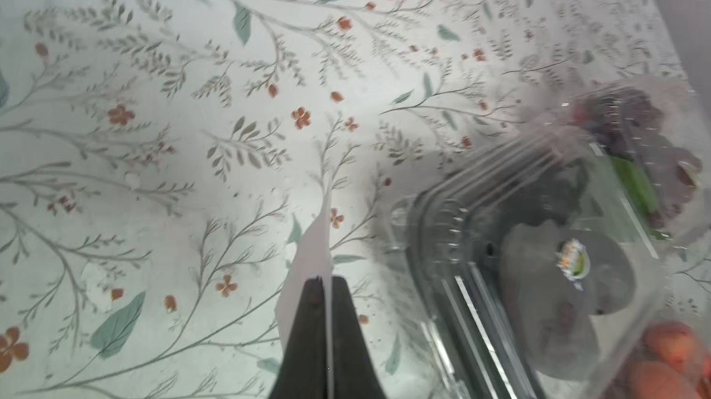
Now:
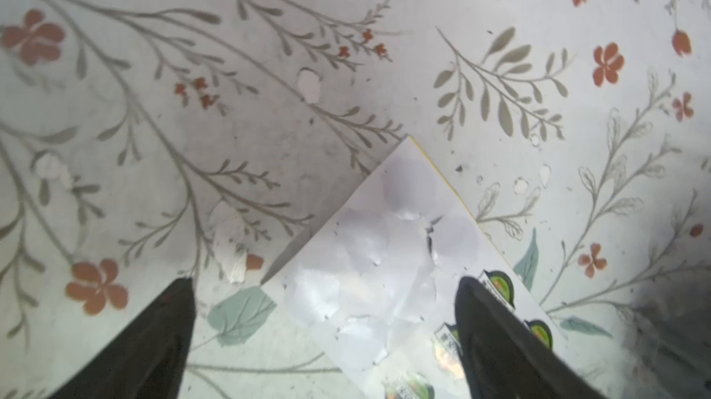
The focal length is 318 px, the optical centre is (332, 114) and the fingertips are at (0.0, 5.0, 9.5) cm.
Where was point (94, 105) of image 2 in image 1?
out of view
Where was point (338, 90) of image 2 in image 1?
[150, 177]
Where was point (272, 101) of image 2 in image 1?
[111, 195]
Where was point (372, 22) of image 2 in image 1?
[162, 138]
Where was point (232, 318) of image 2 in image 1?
[107, 336]
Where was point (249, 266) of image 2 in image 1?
[114, 297]
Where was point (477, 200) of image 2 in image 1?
[252, 208]
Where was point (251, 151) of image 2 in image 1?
[102, 226]
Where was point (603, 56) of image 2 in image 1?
[297, 114]
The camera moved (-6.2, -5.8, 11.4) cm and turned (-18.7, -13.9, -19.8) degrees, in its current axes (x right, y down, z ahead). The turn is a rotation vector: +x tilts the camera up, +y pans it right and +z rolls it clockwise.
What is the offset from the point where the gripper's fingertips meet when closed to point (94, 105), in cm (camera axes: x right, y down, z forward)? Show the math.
Same point in image 1: out of view, so can't triangulate
Depth ≈ 10.1 cm
Right of the camera = (x - centre x) × depth / focal length = (94 - 332) × 10.1 / 318 = -7.6 cm
Down from the camera = (y - centre y) × depth / focal length = (105 - 114) × 10.1 / 318 = -0.3 cm
From the fingertips = (right, down, depth) - fingertips = (-7.6, -0.3, 10.1) - (0.0, 5.0, 9.5) = (-7.6, -5.3, 0.6) cm
Would the fingertips close on that exact spot? no
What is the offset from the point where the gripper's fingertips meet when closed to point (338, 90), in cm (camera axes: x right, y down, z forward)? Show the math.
Same point in image 1: (150, 177)
Lens distortion: small
Corrected for the turn = (150, 177) rotated by (18.7, 13.9, 19.8) degrees = (246, 25)
Parallax in x = 246 - 338 = -92 px
Pixels from centre = 246 - 332 = -86 px
Depth = (focal length × move right - pixels from centre × move ahead) / parallax = (318 × (-6.2) - (-86) × 11.4) / (-92) = (-1971.6 - (-980.4)) / (-92) = -991.2 / (-92) = 10.8 cm
Right of the camera = (x - centre x) × depth / focal length = (338 - 332) × 10.8 / 318 = 0.2 cm
Down from the camera = (y - centre y) × depth / focal length = (90 - 114) × 10.8 / 318 = -0.8 cm
From the fingertips = (right, down, depth) - fingertips = (0.2, -0.8, 10.8) - (0.0, 5.0, 9.5) = (0.2, -5.8, 1.3) cm
Would the fingertips close on that exact spot? no
